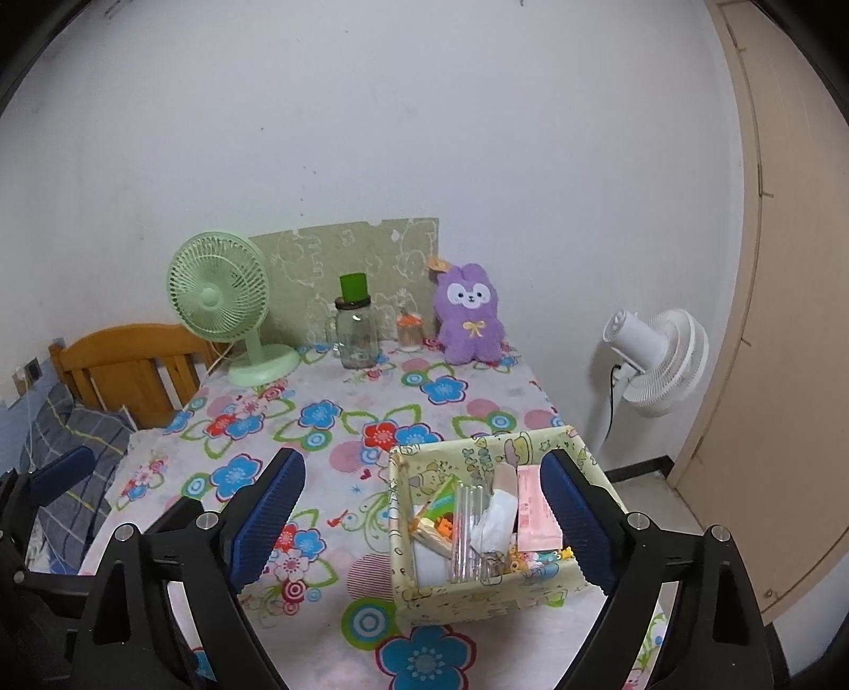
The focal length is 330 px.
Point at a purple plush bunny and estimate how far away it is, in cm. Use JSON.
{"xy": [470, 319], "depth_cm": 63.7}
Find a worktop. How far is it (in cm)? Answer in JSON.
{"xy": [340, 425], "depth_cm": 49.4}
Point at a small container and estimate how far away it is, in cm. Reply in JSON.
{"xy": [412, 329], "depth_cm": 67.9}
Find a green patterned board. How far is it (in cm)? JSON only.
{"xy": [345, 255], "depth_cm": 68.3}
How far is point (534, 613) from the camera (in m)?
0.224
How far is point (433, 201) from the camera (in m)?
0.641
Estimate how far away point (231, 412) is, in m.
0.523
